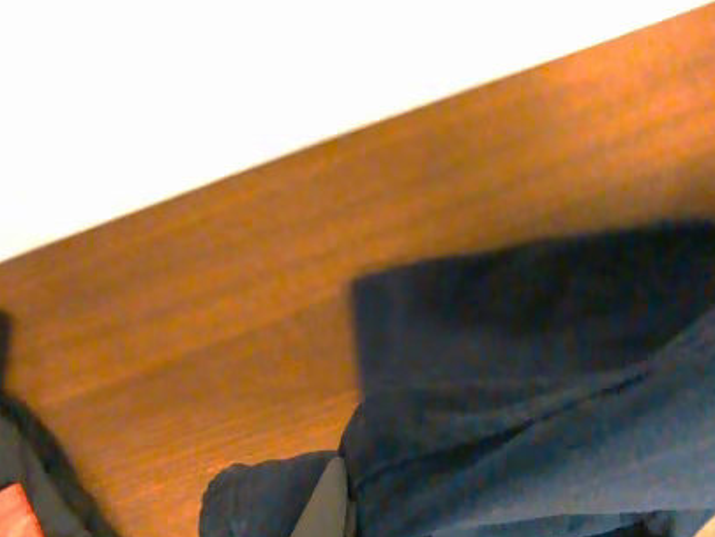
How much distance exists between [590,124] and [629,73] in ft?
0.235

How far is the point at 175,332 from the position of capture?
0.498 metres

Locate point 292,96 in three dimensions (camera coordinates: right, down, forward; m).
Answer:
(-0.054, -0.142, 0.480)

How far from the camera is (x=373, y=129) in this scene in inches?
21.75

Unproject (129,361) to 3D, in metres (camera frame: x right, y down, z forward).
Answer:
(-0.195, 0.080, 0.492)

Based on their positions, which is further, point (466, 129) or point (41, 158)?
point (466, 129)

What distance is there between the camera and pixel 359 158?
0.543 m

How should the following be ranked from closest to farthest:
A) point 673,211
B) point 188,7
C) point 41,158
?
1. point 188,7
2. point 41,158
3. point 673,211

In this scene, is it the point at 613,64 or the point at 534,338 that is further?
the point at 613,64

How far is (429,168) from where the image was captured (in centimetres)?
53.4

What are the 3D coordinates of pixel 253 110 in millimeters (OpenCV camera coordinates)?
(-86, -130, 478)

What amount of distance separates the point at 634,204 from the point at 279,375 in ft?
1.138

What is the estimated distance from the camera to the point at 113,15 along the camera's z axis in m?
0.354

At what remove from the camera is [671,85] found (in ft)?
1.793

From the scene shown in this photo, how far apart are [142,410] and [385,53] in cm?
35.8

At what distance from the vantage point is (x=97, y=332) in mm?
503

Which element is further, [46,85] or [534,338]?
[534,338]

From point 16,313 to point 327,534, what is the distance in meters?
0.541

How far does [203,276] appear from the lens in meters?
0.514

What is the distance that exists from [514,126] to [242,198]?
26.5 centimetres

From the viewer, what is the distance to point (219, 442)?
0.463 metres

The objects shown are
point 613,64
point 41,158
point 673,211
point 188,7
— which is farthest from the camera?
point 613,64

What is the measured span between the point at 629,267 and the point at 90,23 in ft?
1.453
